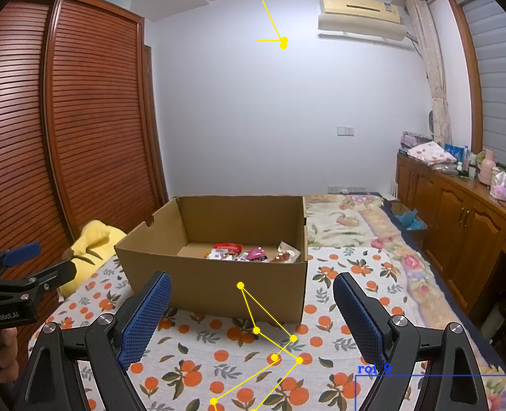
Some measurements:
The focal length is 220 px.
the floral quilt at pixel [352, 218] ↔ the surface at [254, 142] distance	1.31 meters
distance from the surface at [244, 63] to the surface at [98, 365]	2.31 meters
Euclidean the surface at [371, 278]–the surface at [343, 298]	0.35 meters
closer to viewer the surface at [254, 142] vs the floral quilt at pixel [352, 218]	the floral quilt at pixel [352, 218]
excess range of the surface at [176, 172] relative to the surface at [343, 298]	2.31 meters
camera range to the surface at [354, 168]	2.09 meters
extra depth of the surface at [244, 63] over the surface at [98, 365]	1.81 meters
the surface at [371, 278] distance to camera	0.38 meters
